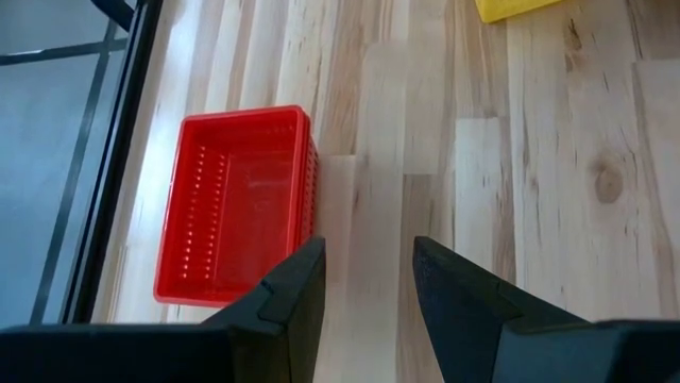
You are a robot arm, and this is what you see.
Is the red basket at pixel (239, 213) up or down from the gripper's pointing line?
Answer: The gripper should go down.
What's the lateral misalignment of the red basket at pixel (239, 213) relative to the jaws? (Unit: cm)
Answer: It comes to 10.8 cm to the left.
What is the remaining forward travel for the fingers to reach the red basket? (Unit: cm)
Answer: 20.4 cm.
